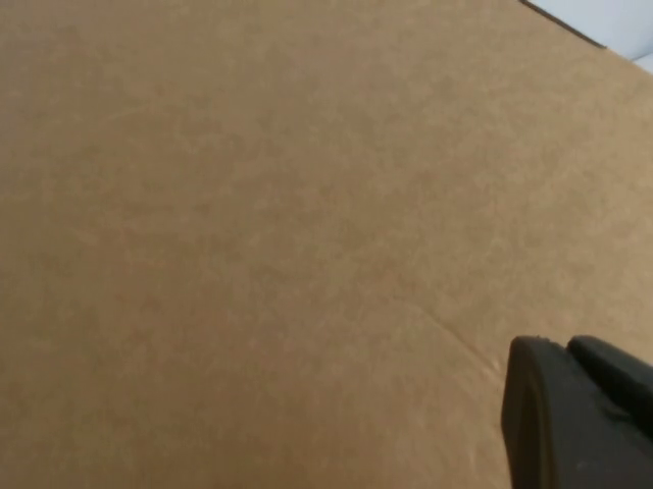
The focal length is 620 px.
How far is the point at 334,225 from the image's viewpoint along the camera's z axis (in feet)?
0.76

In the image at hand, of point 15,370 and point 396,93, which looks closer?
point 15,370

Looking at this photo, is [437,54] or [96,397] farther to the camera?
[437,54]

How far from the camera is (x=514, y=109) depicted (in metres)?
0.27

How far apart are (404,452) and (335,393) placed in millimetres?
27

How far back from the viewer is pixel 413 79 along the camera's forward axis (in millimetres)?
281

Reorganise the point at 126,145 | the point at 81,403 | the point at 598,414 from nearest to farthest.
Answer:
the point at 598,414, the point at 81,403, the point at 126,145

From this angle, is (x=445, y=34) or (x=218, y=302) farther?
(x=445, y=34)

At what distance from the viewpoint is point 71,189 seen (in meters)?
0.24

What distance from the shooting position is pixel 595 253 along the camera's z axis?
8.95 inches

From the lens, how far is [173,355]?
0.658 ft

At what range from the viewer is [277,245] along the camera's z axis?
0.740 ft

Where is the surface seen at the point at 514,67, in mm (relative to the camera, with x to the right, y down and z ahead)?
(90, -86, 288)

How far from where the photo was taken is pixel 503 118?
26.7 cm

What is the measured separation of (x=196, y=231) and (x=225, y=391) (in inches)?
2.54

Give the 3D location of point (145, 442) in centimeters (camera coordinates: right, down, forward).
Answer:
(-5.2, 5.6, 18.5)

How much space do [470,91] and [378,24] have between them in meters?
0.06

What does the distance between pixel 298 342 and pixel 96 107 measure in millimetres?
145

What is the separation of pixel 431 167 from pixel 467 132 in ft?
0.09

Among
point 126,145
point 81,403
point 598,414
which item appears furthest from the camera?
point 126,145

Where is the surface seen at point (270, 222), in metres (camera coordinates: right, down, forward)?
(-0.019, -0.012, 0.231)

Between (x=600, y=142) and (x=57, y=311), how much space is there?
22.2 cm

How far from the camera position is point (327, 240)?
0.23 m
